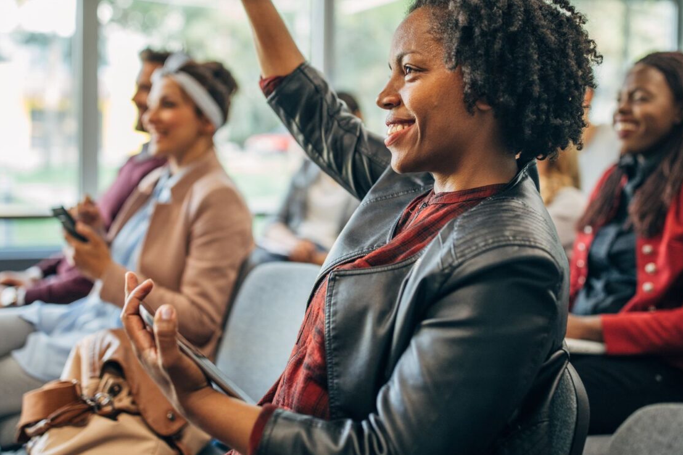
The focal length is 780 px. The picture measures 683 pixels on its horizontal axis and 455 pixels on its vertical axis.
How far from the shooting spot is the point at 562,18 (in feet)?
3.53

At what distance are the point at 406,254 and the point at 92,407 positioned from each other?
0.97 metres

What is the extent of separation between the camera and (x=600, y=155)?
3.82 metres

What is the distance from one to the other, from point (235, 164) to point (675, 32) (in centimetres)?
406

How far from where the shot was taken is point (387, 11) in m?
5.61

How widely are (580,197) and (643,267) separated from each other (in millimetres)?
570

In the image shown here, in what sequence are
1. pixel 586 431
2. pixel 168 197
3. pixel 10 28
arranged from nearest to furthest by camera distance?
1. pixel 586 431
2. pixel 168 197
3. pixel 10 28

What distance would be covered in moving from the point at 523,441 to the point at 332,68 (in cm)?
469

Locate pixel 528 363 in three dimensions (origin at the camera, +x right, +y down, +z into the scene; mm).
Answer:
(217, 158, 911)

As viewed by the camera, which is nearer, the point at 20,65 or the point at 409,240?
the point at 409,240

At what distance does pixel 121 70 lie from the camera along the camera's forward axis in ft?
16.3

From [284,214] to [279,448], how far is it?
9.45 ft

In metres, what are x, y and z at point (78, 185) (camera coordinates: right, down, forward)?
(-1.67, -0.27, 5.00)

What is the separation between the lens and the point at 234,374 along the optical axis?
193cm

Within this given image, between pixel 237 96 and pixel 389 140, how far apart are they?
425 cm

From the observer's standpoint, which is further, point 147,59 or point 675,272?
point 147,59

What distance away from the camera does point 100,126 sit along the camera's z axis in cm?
499

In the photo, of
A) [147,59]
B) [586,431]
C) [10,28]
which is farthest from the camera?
[10,28]

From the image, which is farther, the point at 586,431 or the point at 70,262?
the point at 70,262

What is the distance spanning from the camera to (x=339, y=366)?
40.2 inches

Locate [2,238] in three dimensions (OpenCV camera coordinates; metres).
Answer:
(-2.08, 0.06, 4.84)

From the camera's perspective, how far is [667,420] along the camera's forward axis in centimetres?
91

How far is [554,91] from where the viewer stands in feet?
3.47
